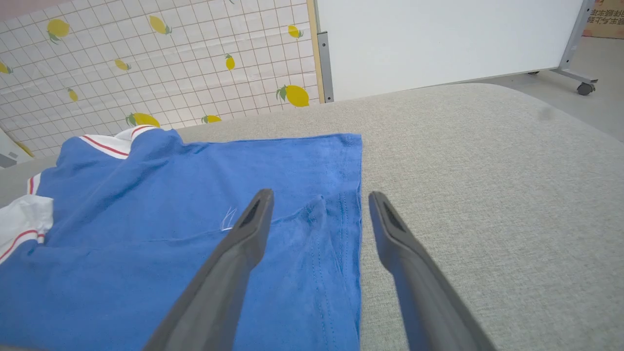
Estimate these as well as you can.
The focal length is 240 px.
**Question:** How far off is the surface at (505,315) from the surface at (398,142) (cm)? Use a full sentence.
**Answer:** The actual distance between the surface at (398,142) and the surface at (505,315) is close to 19.0 cm.

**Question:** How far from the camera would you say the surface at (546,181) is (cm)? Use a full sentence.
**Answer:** The surface at (546,181) has a depth from the camera of 21.5 cm.

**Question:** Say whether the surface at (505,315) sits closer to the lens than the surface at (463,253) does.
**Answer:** yes

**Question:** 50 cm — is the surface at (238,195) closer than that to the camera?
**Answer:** yes

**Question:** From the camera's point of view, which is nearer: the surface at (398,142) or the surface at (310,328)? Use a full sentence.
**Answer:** Of the surface at (398,142) and the surface at (310,328), nearest the camera position is the surface at (310,328).

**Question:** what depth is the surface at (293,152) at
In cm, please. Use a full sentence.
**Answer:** The z-distance from the camera to the surface at (293,152) is 28.9 cm.

